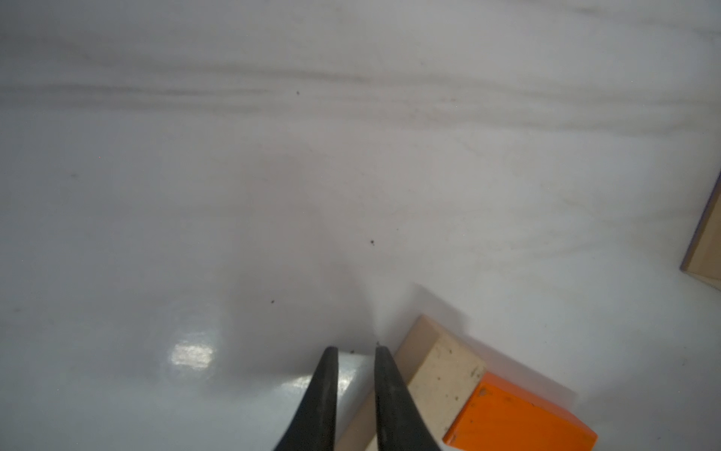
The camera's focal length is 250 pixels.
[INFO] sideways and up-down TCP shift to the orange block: Right by 6.2 centimeters; down by 2.8 centimeters
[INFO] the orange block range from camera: 10.4 centimeters
